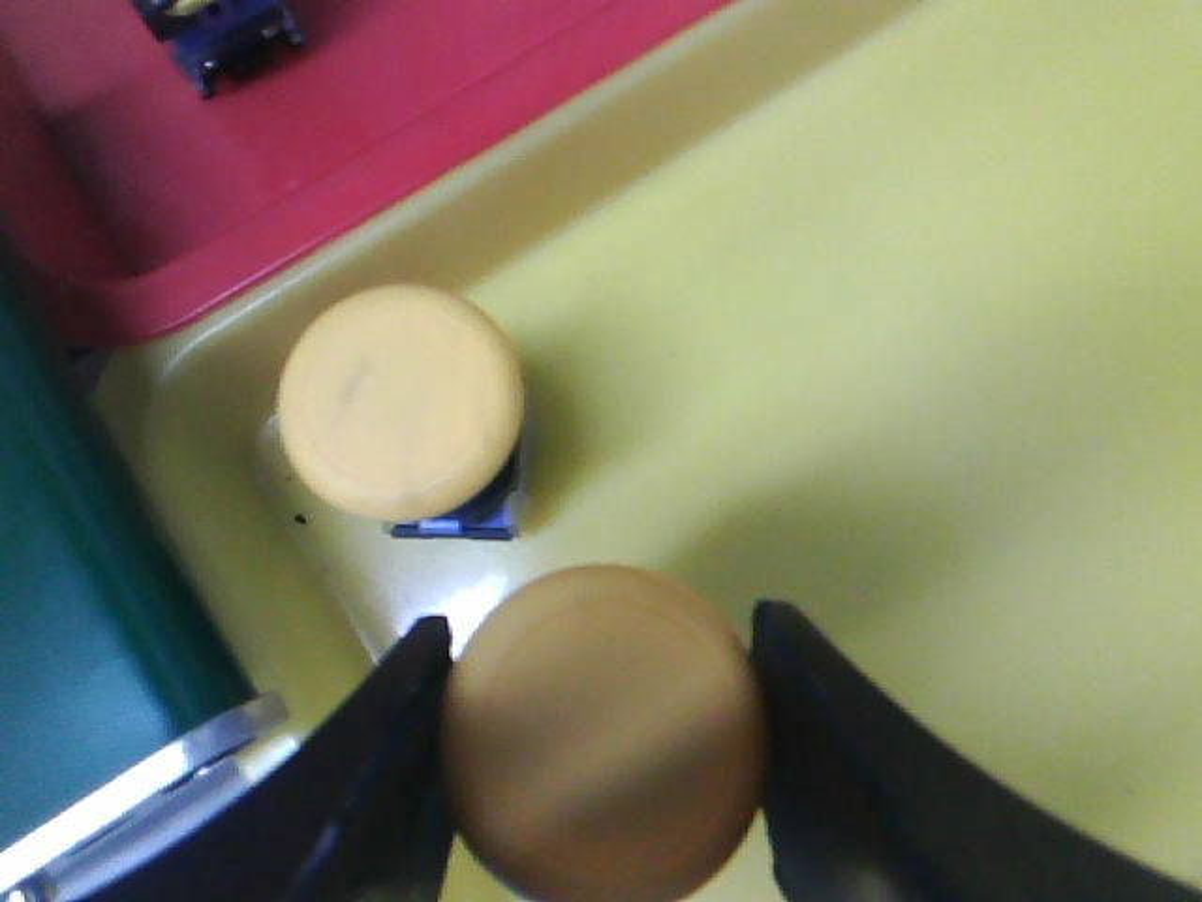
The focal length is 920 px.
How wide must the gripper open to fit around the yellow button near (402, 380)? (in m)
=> Approx. 0.039 meters.
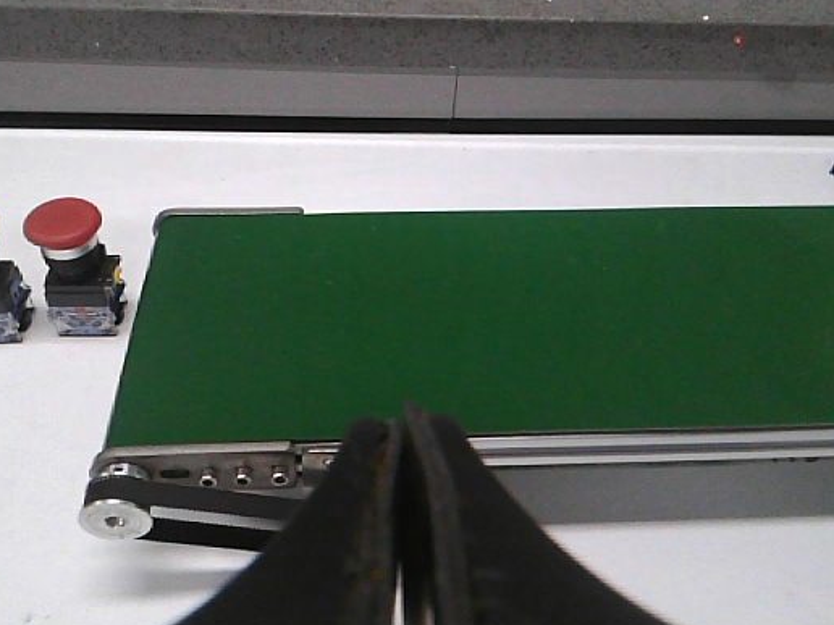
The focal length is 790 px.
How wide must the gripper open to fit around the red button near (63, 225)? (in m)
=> Approx. 0.038 meters.
